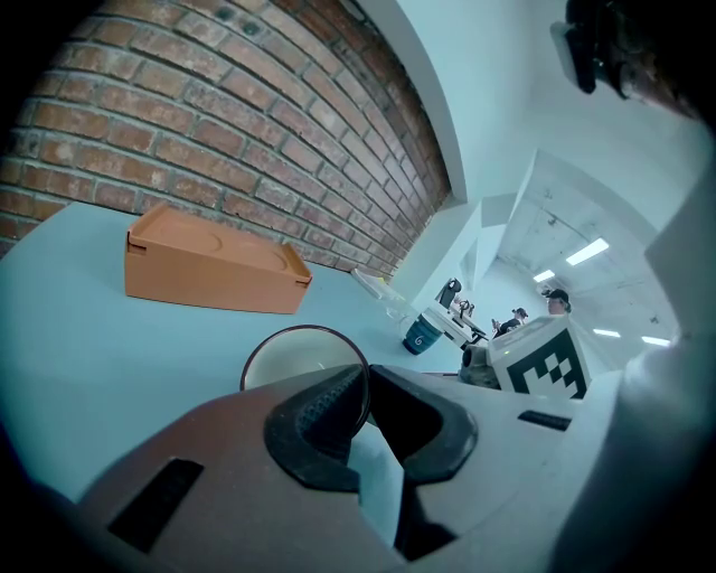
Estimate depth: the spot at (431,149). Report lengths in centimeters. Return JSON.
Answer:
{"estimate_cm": 56}
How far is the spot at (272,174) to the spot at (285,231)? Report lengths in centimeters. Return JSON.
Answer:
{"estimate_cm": 15}
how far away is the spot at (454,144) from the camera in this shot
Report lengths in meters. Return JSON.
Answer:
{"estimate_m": 0.46}
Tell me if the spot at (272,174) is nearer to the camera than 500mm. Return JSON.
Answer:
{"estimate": true}
